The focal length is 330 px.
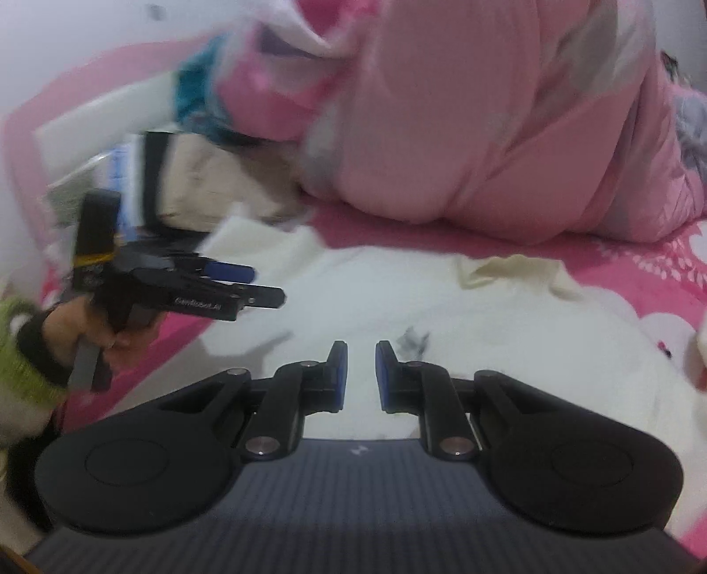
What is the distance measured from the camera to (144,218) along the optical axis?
1.496ft

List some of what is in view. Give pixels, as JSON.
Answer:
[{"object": "grey printed motif", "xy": [413, 340]}, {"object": "pink-and-white headboard", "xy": [89, 111]}, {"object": "pink bedspread", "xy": [641, 261]}]

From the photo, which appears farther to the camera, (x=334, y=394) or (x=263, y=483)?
(x=334, y=394)

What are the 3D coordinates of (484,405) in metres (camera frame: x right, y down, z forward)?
(0.032, 0.032, 0.078)

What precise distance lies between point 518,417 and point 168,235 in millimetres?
547

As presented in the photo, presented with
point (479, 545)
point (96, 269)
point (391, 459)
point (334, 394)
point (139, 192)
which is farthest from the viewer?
point (139, 192)

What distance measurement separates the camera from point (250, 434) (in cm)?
6.1

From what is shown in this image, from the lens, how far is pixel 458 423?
0.066 m

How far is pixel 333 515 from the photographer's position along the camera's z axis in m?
0.041

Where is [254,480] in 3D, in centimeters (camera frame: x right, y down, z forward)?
(-1.8, 3.4, 4.8)

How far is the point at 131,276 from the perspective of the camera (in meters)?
0.204

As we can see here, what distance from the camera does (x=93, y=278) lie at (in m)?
0.196

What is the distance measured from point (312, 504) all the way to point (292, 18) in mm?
398

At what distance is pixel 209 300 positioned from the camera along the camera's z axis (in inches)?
9.35

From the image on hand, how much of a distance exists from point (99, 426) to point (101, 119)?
3.773 feet

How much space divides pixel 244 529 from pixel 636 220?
459 mm

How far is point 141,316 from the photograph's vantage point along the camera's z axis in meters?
0.233
